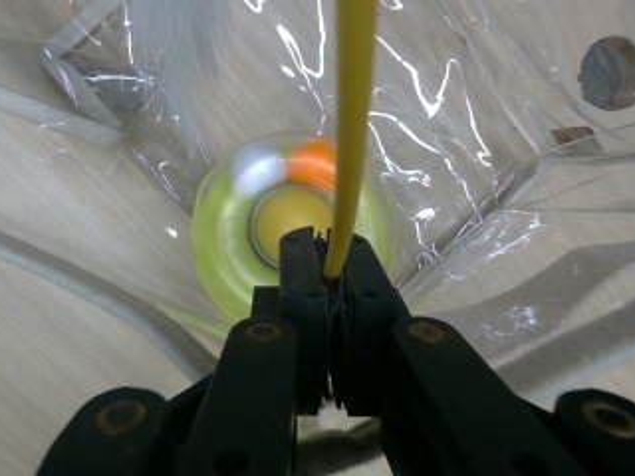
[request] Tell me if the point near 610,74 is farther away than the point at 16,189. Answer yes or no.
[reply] Yes
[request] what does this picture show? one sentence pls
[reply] A black gripper is seen from above with a long yellow strip at its jaws, over a round green item and shiny clear plastic on a pale surface.
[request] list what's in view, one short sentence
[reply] Black gripper jaws, a long thin yellow item, a round green item with orange, white and yellow parts, clear plastic, and a pale wood-look surface.
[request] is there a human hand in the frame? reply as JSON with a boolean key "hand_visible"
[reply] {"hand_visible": false}
